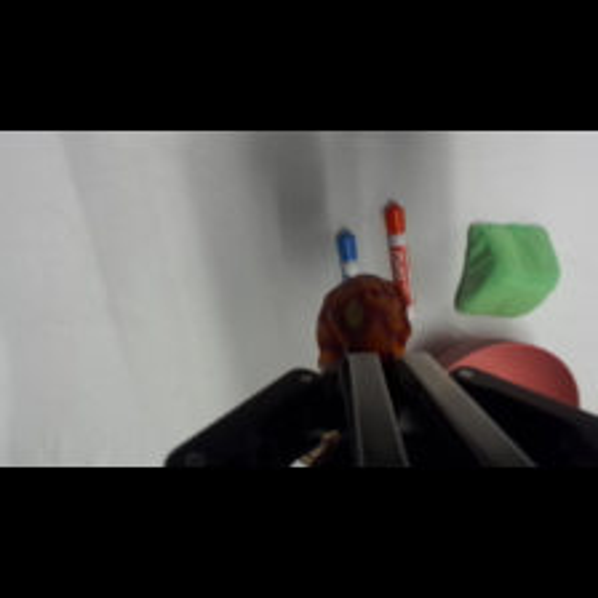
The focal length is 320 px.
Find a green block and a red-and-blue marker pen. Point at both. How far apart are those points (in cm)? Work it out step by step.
Green block: at (505, 268), depth ≈ 31.2 cm
Red-and-blue marker pen: at (396, 257), depth ≈ 33.4 cm
Difference in the image plane ≈ 10.0 cm
Depth difference = 33.4 - 31.2 = 2.2 cm
Straight-line distance = sqrt(difference in the image plane^2 + depth difference^2) = sqrt(10.0^2 + 2.2^2) = 10.2 cm
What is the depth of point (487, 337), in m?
0.377
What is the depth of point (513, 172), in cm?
33.4
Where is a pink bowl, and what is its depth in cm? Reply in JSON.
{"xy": [513, 364], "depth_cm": 36.6}
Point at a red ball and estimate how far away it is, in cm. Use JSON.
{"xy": [361, 321], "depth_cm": 13.5}
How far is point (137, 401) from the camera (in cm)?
36.6
